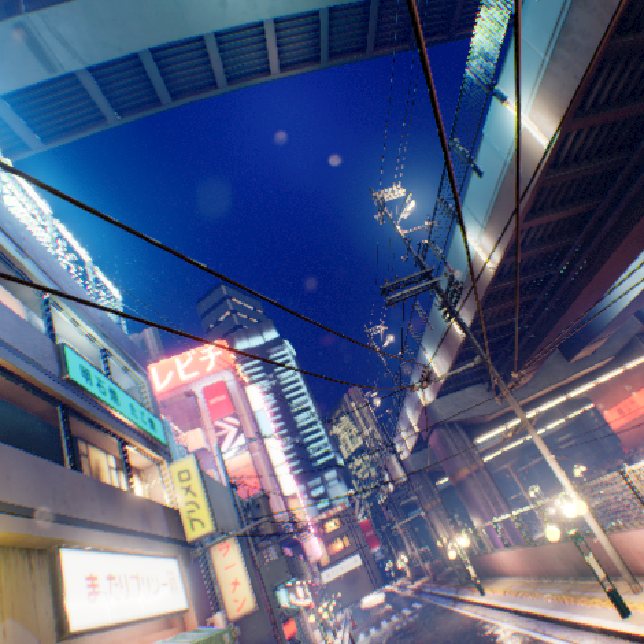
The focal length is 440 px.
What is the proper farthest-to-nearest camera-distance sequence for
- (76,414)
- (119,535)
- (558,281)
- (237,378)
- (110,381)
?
1. (237,378)
2. (558,281)
3. (110,381)
4. (76,414)
5. (119,535)

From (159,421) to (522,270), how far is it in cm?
1433

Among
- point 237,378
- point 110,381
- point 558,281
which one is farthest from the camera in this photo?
point 237,378

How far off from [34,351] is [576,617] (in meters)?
12.8

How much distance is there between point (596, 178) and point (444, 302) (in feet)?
20.0

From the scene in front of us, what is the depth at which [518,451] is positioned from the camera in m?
59.6

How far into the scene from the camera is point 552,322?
1812cm

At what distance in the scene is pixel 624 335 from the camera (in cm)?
2708

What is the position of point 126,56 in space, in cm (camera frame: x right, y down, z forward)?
(-756, -1044, 1853)

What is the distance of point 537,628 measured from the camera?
1049cm

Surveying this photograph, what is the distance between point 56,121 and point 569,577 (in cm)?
2701

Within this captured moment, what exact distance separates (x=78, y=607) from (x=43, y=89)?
20.5m

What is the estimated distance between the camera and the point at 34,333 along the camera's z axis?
948cm

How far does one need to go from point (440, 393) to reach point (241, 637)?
1674 centimetres

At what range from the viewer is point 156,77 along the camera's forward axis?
20.8 metres

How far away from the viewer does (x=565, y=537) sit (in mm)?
12021

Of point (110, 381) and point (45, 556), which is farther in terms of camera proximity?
point (110, 381)

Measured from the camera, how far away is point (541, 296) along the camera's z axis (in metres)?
17.7

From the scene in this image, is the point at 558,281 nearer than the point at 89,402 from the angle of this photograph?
No

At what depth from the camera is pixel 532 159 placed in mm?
11357

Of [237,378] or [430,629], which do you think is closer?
[430,629]

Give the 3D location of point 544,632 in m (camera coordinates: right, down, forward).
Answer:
(5.45, 7.58, 9.98)

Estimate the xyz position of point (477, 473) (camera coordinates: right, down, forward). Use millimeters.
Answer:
(9000, 8707, 24087)
